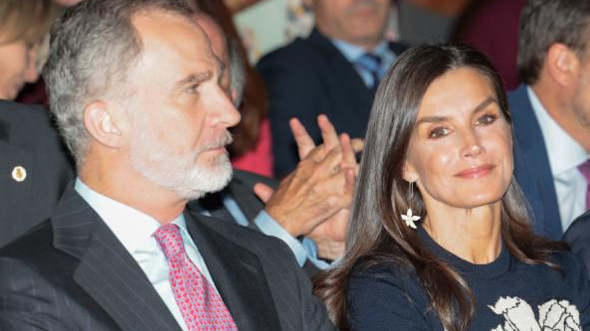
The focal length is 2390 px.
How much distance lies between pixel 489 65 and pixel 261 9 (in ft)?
15.3

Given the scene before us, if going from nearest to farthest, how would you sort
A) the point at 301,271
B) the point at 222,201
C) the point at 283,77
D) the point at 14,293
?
the point at 14,293 → the point at 301,271 → the point at 222,201 → the point at 283,77

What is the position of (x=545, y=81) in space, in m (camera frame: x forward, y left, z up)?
(7.59, -0.80, 0.27)

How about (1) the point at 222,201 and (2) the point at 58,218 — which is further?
(1) the point at 222,201

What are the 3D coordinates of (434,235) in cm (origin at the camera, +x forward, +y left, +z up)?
(559, -33, -16)

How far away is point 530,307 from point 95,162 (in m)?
1.11

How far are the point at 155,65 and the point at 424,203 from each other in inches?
36.0

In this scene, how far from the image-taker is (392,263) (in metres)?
5.35

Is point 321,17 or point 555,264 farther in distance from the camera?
point 321,17

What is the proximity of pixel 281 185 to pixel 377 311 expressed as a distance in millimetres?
1482

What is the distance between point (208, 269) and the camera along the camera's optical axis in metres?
5.22

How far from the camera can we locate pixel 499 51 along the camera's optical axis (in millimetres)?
10458

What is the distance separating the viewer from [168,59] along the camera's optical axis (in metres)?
5.05

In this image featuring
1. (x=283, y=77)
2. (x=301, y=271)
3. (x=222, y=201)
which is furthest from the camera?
(x=283, y=77)

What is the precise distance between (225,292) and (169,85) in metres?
0.47

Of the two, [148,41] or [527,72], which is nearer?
[148,41]

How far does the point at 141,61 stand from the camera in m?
4.99

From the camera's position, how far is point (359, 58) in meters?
9.13

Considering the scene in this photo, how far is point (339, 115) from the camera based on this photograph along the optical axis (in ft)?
28.0

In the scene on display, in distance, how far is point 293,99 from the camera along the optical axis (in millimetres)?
8539

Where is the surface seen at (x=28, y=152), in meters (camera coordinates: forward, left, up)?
(5.63, 0.63, 0.03)

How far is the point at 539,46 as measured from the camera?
776cm

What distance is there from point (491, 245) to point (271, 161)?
2982mm
